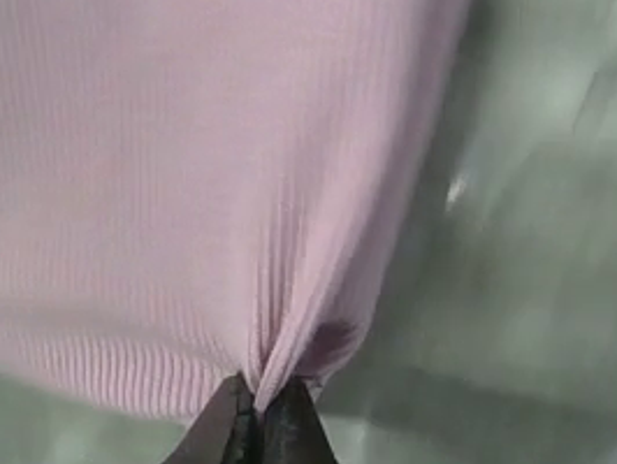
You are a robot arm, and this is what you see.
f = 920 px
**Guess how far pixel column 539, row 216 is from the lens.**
5.6 inches or so.

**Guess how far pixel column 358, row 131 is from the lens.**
5.4 inches or so.

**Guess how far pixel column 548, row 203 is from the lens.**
5.5 inches or so.

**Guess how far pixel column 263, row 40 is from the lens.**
5.6 inches or so.

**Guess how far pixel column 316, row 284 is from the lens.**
5.5 inches or so.

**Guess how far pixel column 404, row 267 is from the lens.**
6.0 inches or so.

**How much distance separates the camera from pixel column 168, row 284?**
Maybe 6.2 inches.

